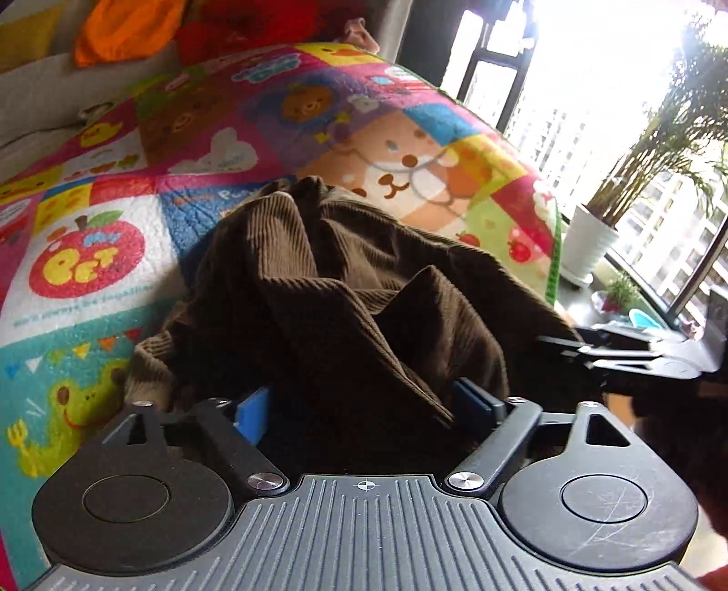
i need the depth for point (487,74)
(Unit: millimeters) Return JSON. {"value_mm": 2391}
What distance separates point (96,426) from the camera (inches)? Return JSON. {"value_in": 6}
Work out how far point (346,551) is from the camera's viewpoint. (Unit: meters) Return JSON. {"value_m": 0.04}
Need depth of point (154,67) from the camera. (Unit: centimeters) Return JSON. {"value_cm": 70}
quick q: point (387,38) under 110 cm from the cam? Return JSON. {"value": true}
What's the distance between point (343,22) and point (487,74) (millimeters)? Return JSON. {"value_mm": 2362}
